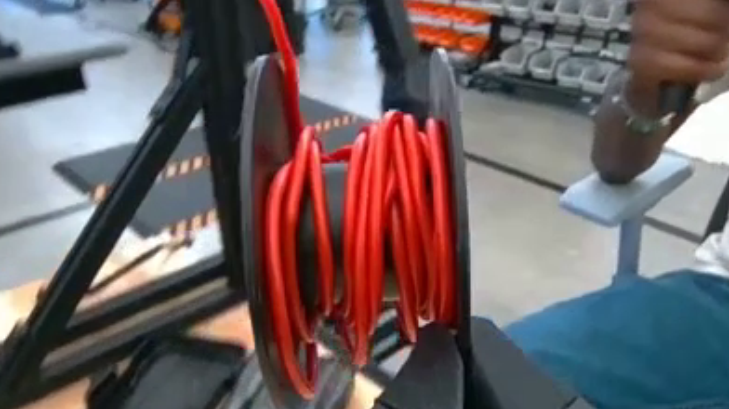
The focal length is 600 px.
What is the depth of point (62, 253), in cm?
216.3
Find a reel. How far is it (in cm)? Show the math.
Position in the image: (302, 250)
Edges: (245, 232), (468, 223)
Apparent size = sqrt((468 - 245)^2 + (232 - 223)^2) = 223 px
Physical size ≈ 4.0 cm
Distance = focal length * physical size / apparent size = 600 * 4.0 / 223 = 10.8 cm
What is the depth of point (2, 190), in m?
2.58
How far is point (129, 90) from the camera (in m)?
3.89
